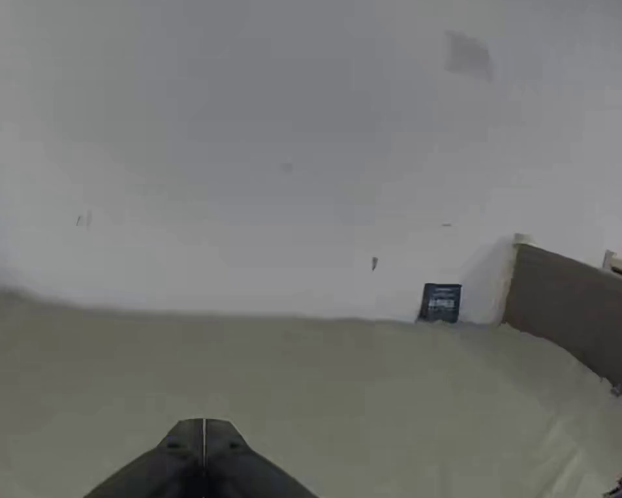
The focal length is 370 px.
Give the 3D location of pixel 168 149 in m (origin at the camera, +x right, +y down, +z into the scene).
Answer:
(-0.429, -0.316, 1.067)

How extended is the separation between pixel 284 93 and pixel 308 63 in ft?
0.432

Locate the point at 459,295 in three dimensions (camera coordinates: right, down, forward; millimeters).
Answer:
(596, 174, 1413)

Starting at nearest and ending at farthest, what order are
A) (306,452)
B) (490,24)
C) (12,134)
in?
(306,452) < (12,134) < (490,24)

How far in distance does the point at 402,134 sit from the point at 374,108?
0.429 ft

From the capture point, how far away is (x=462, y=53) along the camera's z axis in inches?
48.64

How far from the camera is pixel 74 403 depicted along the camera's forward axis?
50.9cm

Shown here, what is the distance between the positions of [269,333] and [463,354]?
23.51 inches

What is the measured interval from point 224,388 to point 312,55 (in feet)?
3.341

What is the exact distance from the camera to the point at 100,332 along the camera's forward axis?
0.799 metres

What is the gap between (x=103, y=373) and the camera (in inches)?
24.70

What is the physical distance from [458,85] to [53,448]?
155.0cm

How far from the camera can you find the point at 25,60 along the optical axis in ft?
2.886

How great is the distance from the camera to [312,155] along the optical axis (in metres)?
1.178

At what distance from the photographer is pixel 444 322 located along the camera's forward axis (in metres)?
1.373

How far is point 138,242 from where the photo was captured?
1093 millimetres

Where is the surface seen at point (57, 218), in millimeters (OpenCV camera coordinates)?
(-817, -111, 1012)

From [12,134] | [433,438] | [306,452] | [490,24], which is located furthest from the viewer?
[490,24]

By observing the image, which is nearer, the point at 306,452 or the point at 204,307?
the point at 306,452

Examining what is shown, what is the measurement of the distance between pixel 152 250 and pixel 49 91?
0.652 metres

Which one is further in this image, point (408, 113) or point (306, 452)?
point (408, 113)

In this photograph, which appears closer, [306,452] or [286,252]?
[306,452]

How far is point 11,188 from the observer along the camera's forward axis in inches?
37.38
